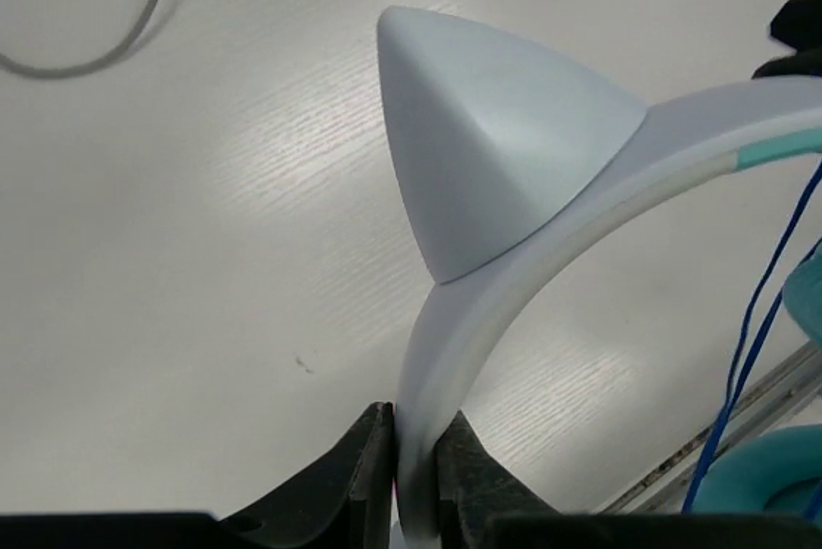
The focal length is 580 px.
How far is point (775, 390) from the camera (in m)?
0.415
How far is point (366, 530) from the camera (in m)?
0.088
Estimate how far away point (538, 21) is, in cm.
36.3
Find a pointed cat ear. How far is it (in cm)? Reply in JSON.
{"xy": [500, 124], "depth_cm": 9.2}
